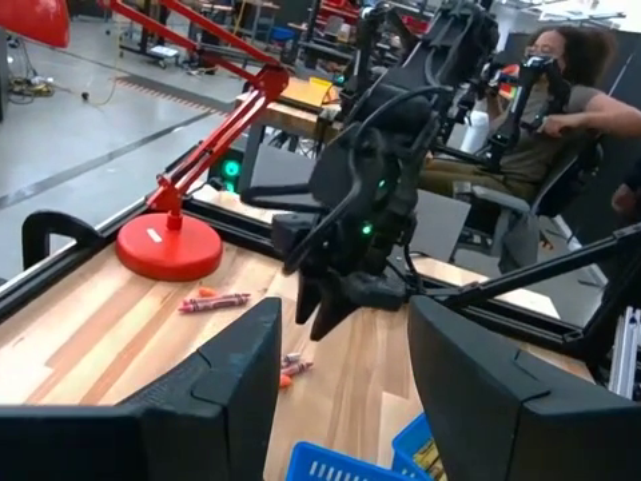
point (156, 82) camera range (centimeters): 512
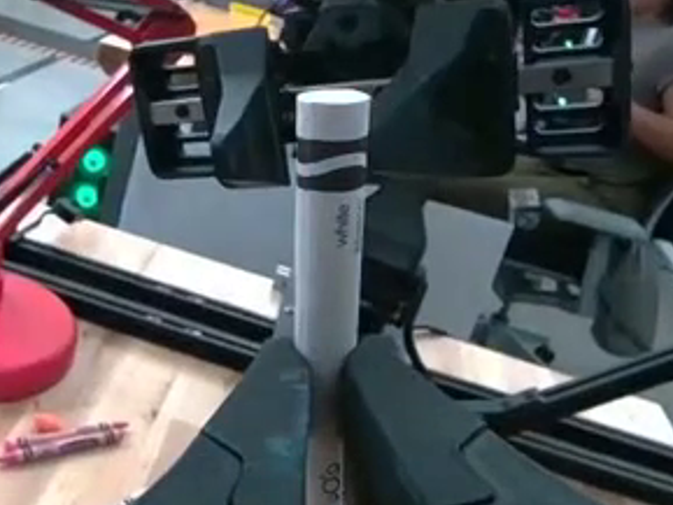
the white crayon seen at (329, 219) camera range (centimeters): 9
